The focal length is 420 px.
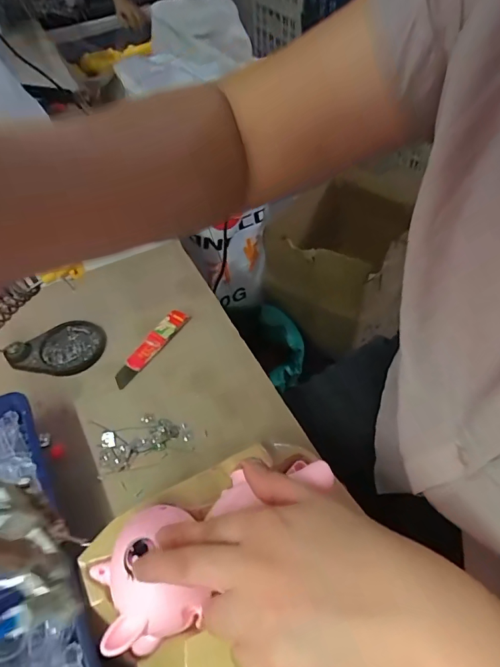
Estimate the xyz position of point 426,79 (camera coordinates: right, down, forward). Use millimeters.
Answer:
(88, -127, 208)

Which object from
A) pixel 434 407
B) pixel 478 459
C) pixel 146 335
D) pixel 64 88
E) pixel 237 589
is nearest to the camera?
pixel 237 589

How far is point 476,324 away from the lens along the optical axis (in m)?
0.234

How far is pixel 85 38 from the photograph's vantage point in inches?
70.80

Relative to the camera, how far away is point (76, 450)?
0.373 metres

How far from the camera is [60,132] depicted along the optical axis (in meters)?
0.155

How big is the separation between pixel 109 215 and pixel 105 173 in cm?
1.7

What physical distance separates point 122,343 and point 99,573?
23.4 cm

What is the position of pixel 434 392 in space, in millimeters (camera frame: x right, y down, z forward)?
(125, 40, 284)

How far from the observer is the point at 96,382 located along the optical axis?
0.421 m

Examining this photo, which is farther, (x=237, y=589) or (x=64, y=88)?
(x=64, y=88)

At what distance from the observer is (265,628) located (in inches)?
6.87

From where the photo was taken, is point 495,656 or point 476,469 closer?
point 495,656

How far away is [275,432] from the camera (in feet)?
1.194

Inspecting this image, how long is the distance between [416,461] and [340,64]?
0.847ft

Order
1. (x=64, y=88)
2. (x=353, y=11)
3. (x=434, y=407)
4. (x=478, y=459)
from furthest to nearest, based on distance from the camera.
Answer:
(x=64, y=88) → (x=434, y=407) → (x=478, y=459) → (x=353, y=11)

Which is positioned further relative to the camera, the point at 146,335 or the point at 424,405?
the point at 146,335

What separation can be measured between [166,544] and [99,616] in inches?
2.83

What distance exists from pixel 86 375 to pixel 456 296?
34.8 centimetres

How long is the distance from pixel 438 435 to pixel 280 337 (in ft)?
1.993

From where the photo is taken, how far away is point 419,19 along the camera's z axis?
19.2cm

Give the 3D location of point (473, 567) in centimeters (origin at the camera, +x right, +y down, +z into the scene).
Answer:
(16.5, 17.3, 30.7)

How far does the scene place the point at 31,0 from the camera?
4.727ft
